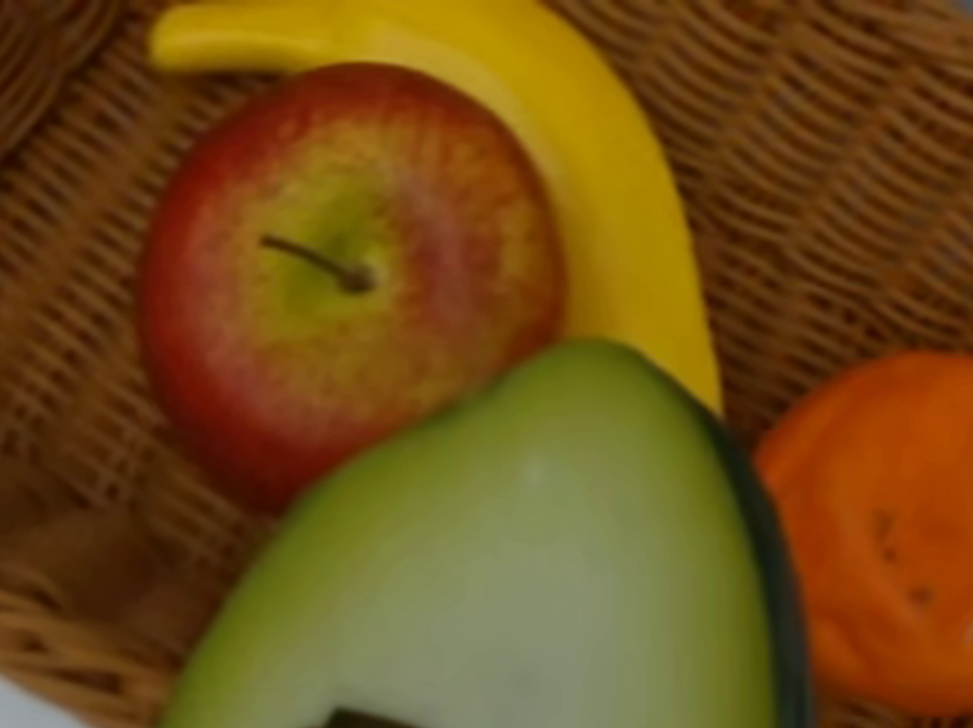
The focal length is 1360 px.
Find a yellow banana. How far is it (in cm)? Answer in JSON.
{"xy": [514, 54], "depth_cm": 27.0}
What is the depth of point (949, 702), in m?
0.260
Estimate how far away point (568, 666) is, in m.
0.086
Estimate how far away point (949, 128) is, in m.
0.273
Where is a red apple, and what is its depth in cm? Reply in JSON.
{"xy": [355, 258], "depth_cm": 22.3}
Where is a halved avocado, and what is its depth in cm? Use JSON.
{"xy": [543, 581], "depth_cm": 8.8}
